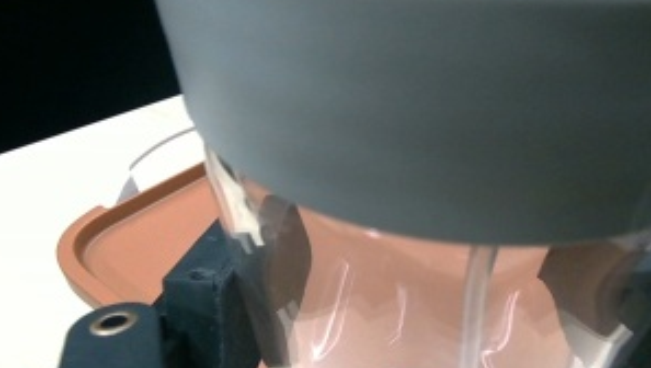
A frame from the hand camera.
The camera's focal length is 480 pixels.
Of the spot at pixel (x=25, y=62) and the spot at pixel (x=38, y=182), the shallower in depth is the spot at pixel (x=38, y=182).
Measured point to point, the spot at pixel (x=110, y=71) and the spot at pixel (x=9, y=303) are 76 cm apart.
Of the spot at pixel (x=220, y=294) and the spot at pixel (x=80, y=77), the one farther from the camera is the spot at pixel (x=80, y=77).
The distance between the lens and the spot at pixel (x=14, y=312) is 33 cm.
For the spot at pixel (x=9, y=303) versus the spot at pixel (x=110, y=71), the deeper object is the spot at pixel (x=110, y=71).
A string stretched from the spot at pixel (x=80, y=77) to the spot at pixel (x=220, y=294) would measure 103 cm.
